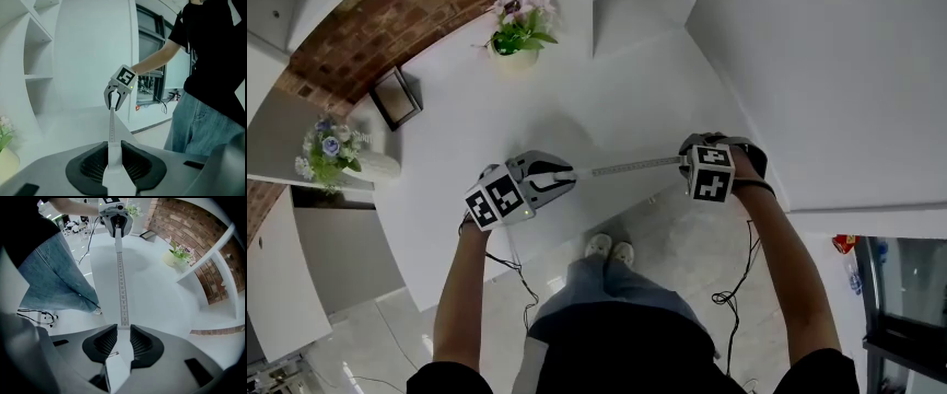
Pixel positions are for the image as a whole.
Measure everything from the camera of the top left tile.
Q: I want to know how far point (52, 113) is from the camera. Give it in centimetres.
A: 36.6 cm.
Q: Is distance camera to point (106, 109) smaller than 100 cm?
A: Yes.
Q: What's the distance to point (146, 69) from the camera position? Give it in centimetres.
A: 33.6 cm.
